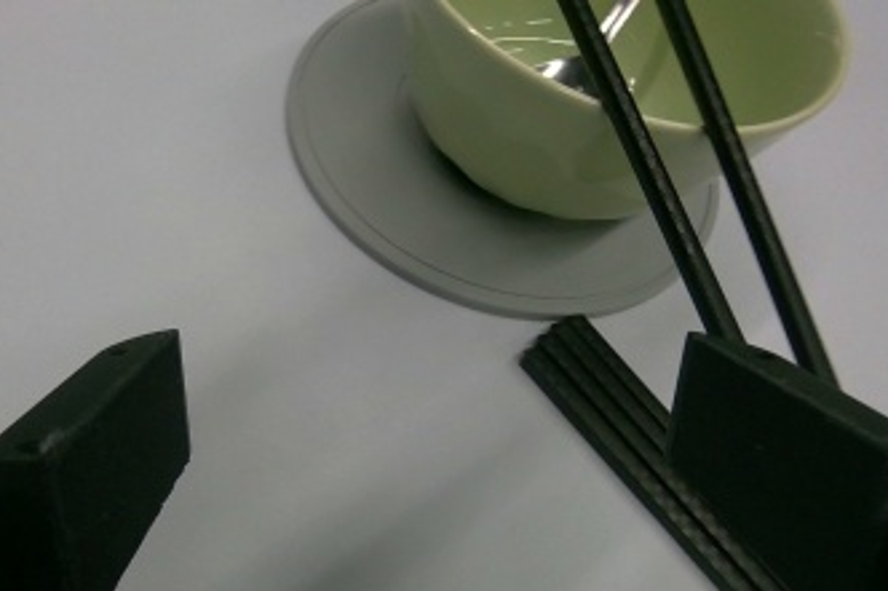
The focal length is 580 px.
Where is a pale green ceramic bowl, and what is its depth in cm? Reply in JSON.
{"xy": [525, 132], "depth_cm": 13.8}
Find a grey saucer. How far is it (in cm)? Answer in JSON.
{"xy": [512, 260], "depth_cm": 18.0}
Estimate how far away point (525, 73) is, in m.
0.124
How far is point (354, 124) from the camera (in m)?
0.198
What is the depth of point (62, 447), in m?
0.062
